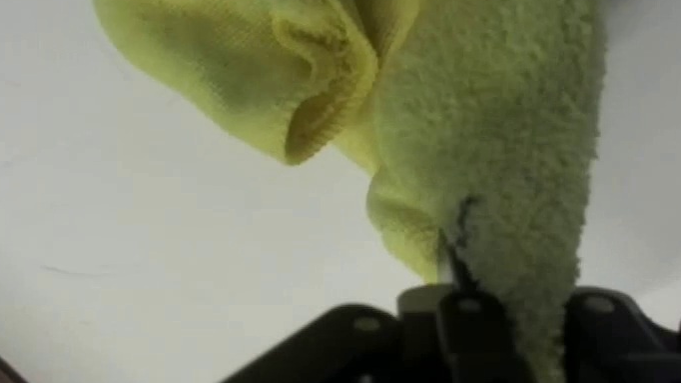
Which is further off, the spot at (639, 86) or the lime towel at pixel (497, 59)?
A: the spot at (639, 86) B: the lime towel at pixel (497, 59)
A
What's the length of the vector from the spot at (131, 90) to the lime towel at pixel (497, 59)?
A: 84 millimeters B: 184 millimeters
B
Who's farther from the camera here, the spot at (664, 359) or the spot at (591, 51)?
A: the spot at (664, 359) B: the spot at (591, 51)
B
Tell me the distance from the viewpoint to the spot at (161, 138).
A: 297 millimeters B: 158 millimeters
A
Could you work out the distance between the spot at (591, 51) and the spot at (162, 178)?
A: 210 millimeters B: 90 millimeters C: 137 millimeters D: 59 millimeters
A
